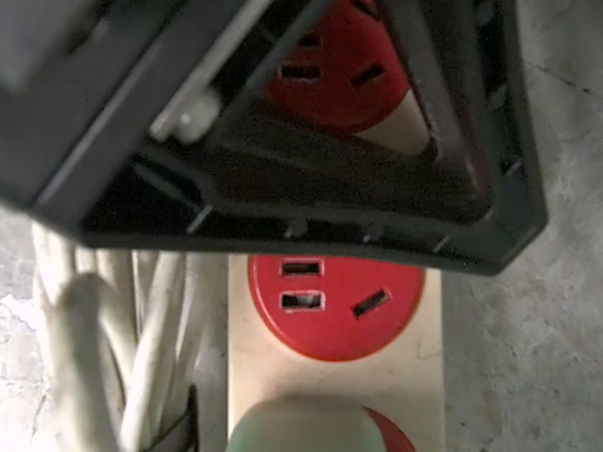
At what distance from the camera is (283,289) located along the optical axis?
0.123m

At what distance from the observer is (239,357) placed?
0.124 m

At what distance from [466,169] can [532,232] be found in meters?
0.018

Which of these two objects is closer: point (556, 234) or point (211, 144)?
point (211, 144)

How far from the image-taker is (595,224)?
0.160 meters

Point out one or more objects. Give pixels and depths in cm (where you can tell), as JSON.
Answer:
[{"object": "beige power strip", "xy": [339, 375], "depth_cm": 12.4}, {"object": "white cable", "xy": [91, 418]}]

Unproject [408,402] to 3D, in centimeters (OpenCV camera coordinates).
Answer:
(2.3, 3.4, 12.5)

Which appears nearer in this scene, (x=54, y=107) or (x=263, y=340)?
(x=54, y=107)

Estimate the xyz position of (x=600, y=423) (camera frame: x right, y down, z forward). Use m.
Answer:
(0.079, 0.049, 0.158)

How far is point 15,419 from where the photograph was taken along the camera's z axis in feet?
0.481

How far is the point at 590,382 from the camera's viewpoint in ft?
0.519

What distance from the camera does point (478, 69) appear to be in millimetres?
82

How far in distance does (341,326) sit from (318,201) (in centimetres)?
4.6

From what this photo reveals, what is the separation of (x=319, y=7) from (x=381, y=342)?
0.074 meters

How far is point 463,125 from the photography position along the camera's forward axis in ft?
0.302

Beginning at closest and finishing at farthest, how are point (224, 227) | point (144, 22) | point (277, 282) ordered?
point (144, 22), point (224, 227), point (277, 282)

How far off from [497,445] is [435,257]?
0.254ft

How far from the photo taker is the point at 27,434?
14.7 cm
